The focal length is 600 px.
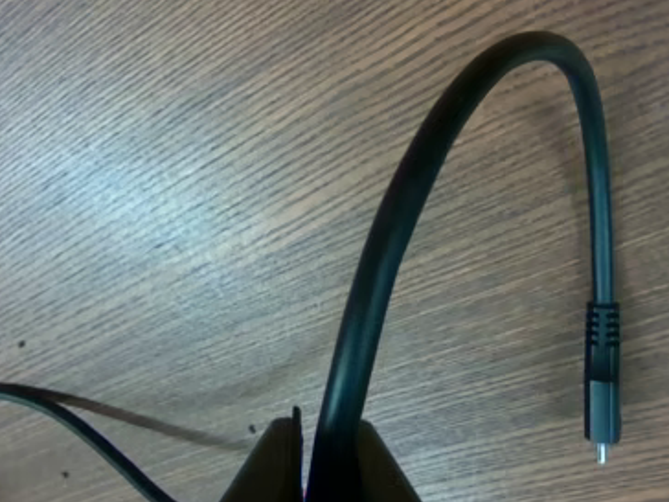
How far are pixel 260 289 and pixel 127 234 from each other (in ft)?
0.18

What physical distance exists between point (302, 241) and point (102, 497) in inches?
6.09

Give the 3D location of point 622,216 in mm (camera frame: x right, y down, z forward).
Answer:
(79, -10, 165)

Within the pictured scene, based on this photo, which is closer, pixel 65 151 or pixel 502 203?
pixel 502 203

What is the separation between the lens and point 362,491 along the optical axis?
70 mm

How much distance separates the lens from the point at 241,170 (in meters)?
0.19

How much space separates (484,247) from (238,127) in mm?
85

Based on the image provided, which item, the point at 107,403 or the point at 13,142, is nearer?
the point at 13,142

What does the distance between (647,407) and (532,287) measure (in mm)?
49

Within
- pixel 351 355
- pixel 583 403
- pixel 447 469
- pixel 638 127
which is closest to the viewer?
pixel 351 355

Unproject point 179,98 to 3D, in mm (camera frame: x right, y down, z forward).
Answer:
(-51, -50, 193)

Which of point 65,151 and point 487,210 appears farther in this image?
point 65,151

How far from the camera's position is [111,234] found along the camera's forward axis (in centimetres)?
21.6

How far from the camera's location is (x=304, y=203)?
19.1 centimetres

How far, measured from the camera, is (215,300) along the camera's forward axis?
0.693 feet

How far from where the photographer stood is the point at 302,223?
19.3 centimetres

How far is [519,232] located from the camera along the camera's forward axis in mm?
174

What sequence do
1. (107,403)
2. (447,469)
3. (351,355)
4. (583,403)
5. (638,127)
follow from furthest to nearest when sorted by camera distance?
(107,403) > (447,469) > (583,403) > (638,127) > (351,355)

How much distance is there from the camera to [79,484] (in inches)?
10.20

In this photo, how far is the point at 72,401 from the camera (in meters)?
0.25

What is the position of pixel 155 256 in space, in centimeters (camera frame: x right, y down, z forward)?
(-6.4, 0.2, 21.3)

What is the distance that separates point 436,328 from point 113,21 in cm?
14.5

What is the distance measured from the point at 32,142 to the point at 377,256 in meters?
0.18
